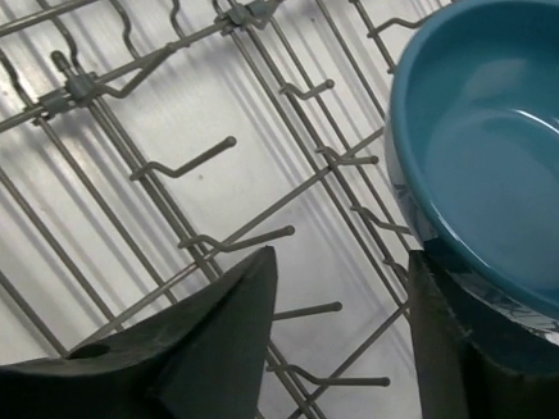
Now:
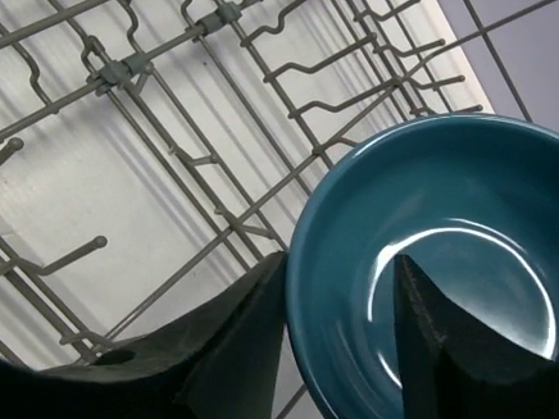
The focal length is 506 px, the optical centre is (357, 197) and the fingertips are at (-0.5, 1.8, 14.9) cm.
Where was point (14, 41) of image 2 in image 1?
out of view
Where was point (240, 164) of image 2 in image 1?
[338, 116]
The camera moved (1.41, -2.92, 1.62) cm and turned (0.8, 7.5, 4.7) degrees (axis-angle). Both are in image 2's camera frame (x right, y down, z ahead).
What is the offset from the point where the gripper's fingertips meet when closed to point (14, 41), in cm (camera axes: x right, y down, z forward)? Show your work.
Same point in image 1: out of view, so can't triangulate
Depth ≈ 24.7 cm
Right of the camera ≈ -17.0 cm
Down from the camera ≈ -7.7 cm
Offset = (right, down, depth) − fingertips = (-17.0, -7.7, 24.7) − (-0.5, 1.8, 14.9) = (-16.5, -9.5, 9.8) cm
Is that point where the fingertips would close? no
